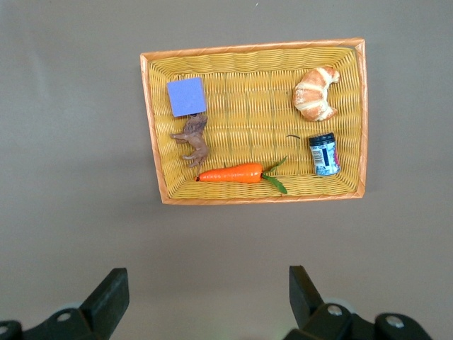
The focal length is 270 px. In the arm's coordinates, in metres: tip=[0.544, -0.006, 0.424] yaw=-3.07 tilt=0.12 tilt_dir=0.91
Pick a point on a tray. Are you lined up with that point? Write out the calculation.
Tray: pixel (255, 52)
Spot straight below the gripper: (236, 159)
Error right in the image: about 0.035 m
Error up in the image: about 0.199 m
Image right, in the arm's axes = (cos(yaw), sin(yaw)) = (cos(-3.07), sin(-3.07)) = (-0.997, -0.072)
Image up, in the arm's axes = (-sin(yaw), cos(yaw)) = (0.072, -0.997)
Move = error right * image right + error up * image up = 0.035 * (-0.997, -0.072) + 0.199 * (0.072, -0.997) = (-0.021, -0.201) m
Target = tip + move = (0.544, -0.006) + (-0.021, -0.201) = (0.523, -0.207) m
Length of the move = sqrt((-0.021)^2 + (-0.201)^2) = 0.202 m
Lined up (within 0.02 m)? 0.202 >= 0.02, so no
